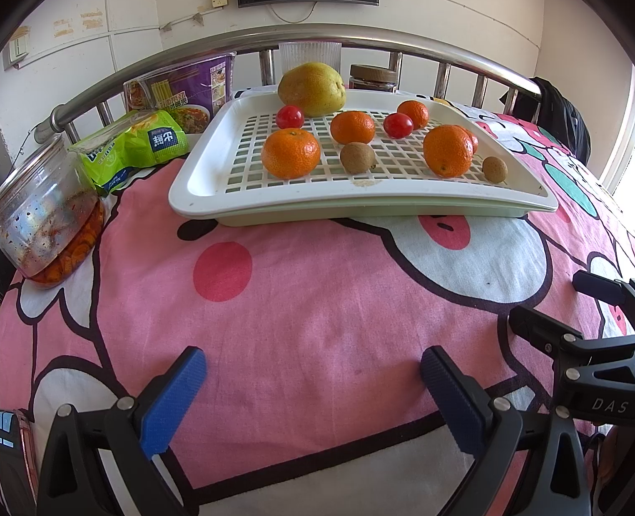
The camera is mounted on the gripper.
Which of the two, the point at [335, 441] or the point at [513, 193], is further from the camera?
The point at [513, 193].
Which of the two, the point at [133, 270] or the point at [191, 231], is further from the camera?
The point at [191, 231].
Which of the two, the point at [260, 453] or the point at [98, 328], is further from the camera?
The point at [98, 328].
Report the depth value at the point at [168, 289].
About 5.1 inches.
